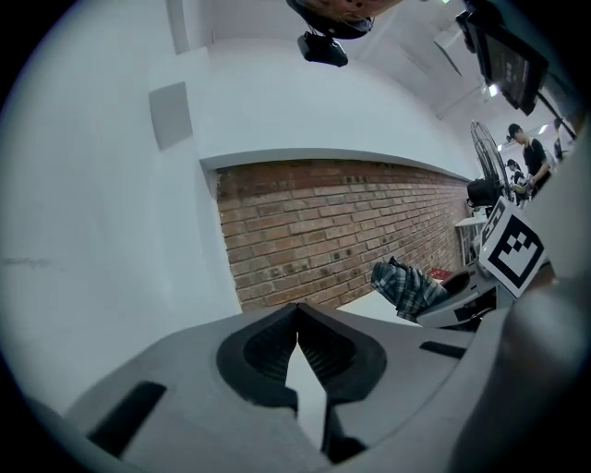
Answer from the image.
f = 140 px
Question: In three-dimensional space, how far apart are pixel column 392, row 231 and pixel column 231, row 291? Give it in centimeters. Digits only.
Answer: 102.2

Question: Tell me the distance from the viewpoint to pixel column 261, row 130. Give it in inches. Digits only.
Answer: 20.2

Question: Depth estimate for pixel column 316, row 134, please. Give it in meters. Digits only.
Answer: 0.584

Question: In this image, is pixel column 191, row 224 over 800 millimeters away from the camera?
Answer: no

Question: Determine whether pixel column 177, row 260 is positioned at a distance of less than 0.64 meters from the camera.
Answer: yes

